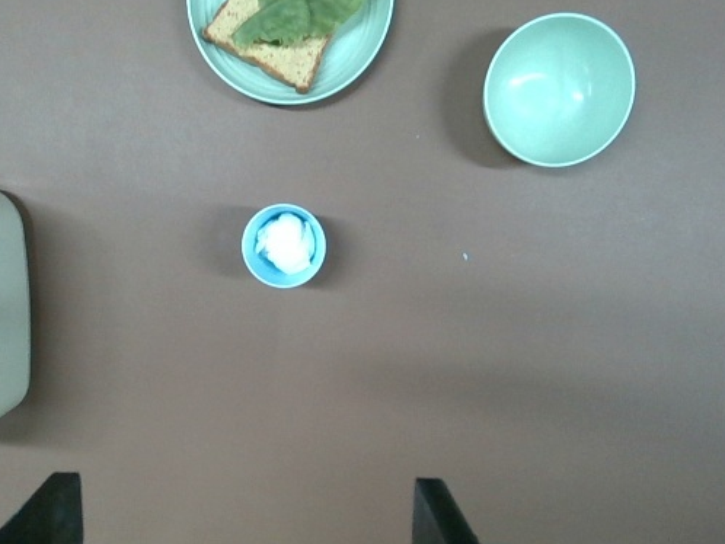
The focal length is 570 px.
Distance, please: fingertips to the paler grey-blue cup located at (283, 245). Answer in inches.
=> 16.1
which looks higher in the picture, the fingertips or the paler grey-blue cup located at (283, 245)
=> the paler grey-blue cup located at (283, 245)
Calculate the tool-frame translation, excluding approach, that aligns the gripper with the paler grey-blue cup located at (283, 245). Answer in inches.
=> 0.3 right and 3.0 up
